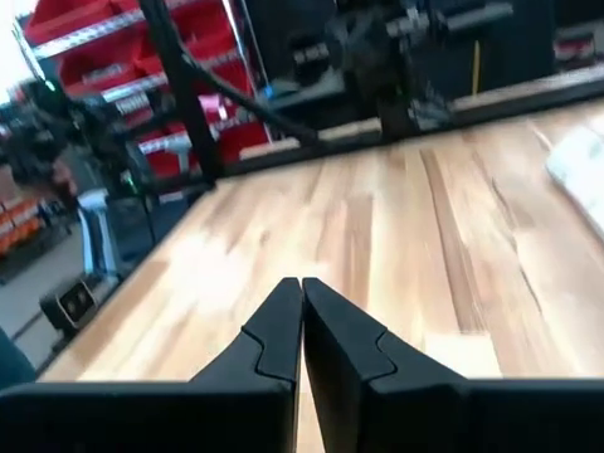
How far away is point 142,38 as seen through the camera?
2290mm

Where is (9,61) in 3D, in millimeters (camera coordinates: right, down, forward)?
(-2444, -1387, 3175)

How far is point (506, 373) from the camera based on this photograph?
26.6 centimetres

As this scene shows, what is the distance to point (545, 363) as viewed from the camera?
26.7 centimetres

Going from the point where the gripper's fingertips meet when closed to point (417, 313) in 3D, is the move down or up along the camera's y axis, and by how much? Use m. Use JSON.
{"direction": "down", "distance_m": 0.051}

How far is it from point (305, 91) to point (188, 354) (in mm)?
1044

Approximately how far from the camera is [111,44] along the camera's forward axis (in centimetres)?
226.8

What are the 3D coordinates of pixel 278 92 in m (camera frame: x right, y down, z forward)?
(-0.077, -0.430, 1.308)

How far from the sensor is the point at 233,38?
2.261 meters

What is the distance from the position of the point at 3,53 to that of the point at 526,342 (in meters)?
4.175

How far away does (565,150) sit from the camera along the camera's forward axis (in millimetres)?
450

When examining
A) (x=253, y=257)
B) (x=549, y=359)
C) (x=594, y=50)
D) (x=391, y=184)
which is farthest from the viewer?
(x=594, y=50)

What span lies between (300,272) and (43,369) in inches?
11.17

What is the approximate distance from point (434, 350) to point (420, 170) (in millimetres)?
341

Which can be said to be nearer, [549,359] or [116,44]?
[549,359]

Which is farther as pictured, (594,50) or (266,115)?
(594,50)

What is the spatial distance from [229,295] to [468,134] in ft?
1.534

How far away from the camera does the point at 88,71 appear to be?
2347mm

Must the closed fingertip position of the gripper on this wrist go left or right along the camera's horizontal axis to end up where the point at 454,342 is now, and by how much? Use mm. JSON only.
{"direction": "right", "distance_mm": 107}

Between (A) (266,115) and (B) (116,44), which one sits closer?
(A) (266,115)

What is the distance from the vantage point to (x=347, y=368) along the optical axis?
2.59 inches

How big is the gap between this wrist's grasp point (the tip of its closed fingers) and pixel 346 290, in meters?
0.281

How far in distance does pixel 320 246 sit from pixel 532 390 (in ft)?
1.421

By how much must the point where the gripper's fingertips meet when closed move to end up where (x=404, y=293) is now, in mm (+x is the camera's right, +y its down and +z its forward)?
(87, 39, 249)

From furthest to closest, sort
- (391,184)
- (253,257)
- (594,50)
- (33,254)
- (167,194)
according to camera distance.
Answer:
1. (594,50)
2. (33,254)
3. (167,194)
4. (391,184)
5. (253,257)

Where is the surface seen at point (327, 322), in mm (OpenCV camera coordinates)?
(5, 18, 79)

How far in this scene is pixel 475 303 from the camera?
327 mm
